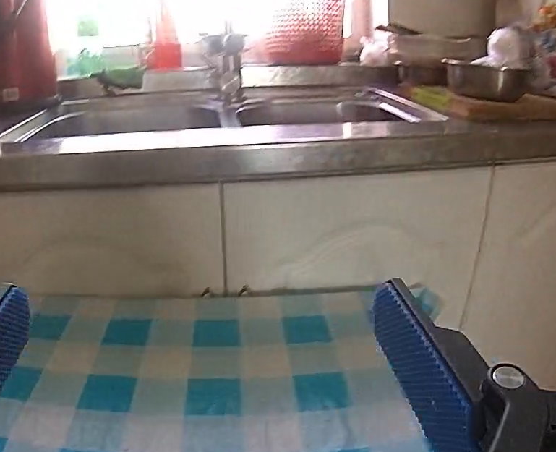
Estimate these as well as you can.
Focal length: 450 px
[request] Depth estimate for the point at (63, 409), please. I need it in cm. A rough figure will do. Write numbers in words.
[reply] thirty-nine centimetres
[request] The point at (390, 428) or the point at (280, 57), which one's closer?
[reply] the point at (390, 428)
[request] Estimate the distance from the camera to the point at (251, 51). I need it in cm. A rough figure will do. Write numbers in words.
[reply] one hundred centimetres
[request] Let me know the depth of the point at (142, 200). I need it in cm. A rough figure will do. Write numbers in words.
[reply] fifty-five centimetres
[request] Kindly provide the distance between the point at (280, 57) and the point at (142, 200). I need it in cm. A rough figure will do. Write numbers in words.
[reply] fifty-eight centimetres
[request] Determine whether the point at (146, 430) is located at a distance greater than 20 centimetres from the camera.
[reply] yep
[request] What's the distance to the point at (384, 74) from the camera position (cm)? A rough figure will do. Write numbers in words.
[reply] one hundred three centimetres
